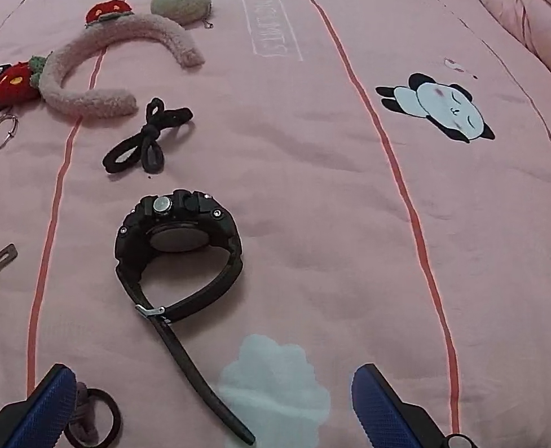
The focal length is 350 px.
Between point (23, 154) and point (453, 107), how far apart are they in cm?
39.6

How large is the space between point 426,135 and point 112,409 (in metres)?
0.299

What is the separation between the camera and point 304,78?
0.954ft

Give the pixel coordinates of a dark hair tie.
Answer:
[95,421]

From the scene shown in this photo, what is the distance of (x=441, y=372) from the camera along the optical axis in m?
0.171

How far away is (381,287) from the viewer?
0.647 ft

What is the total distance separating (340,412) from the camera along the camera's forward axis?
160mm

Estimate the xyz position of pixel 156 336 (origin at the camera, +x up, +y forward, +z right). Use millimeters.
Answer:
(-60, 173, -64)

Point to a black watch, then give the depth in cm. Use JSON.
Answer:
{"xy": [177, 257], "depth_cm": 19.8}

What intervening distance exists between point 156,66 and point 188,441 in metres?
0.309

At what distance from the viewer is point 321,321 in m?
0.184

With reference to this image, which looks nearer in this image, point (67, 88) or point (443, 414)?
point (443, 414)

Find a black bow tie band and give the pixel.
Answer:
(148, 139)

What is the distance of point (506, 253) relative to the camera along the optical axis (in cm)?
21.7

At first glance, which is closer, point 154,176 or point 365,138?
point 154,176

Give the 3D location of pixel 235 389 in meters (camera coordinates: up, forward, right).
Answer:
(-0.084, 0.162, -0.019)

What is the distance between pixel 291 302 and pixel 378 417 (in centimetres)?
9.8

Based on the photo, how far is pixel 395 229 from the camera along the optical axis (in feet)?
0.717

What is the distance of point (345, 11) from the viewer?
377 millimetres
